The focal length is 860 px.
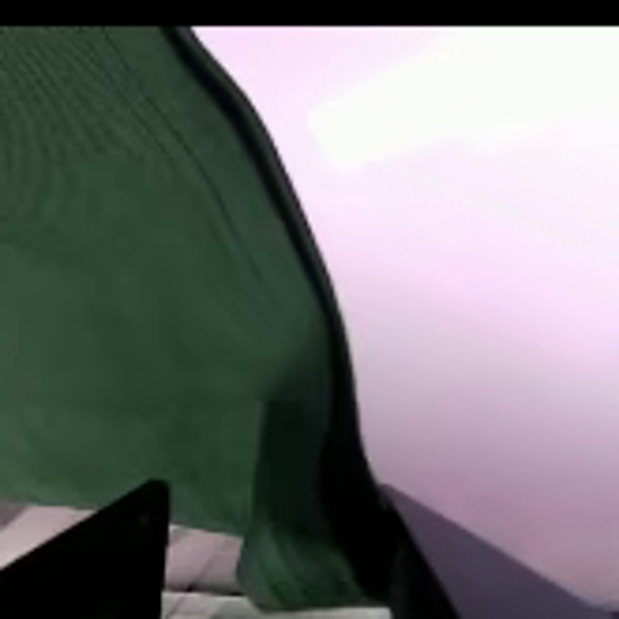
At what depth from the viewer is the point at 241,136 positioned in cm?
14.0

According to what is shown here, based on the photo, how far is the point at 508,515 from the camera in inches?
6.13

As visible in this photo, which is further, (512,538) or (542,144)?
(512,538)

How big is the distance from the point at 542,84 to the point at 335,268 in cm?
4.7

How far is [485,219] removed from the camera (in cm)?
12.5

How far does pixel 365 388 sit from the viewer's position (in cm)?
15.8

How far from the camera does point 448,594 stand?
119 millimetres

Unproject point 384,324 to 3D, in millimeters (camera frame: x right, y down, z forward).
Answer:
(13, 3, 147)

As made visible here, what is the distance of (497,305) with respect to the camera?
5.21 inches

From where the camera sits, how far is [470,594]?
0.114m

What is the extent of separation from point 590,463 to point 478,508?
27 millimetres

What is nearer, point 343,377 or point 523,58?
point 523,58

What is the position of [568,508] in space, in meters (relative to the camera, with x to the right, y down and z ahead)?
(0.044, 0.034, 0.147)

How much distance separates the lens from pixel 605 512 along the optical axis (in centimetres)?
14.3

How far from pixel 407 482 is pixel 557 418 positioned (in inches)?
1.50

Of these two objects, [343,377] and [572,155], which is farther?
[343,377]

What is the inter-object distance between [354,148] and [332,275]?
24mm

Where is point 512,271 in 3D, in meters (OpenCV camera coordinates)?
(0.029, -0.005, 0.128)

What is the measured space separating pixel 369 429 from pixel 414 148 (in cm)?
5.9

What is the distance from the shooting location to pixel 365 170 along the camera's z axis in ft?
0.432

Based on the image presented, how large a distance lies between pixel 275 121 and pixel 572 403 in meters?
0.063
